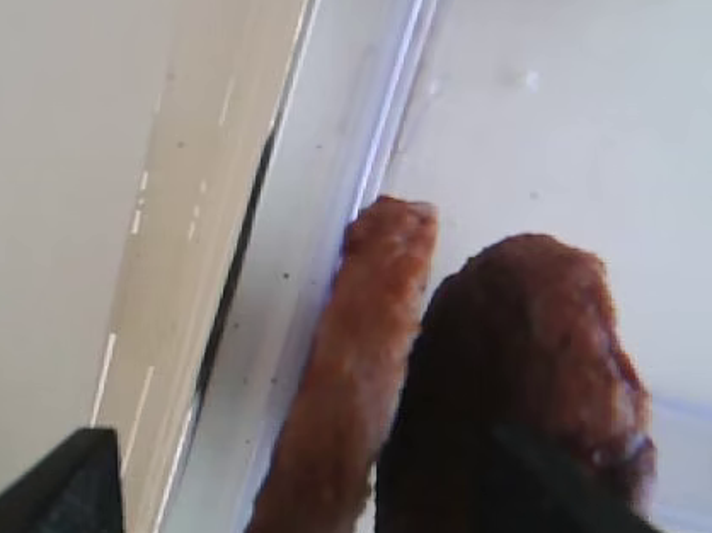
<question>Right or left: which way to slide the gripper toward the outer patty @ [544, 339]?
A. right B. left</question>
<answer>A.</answer>
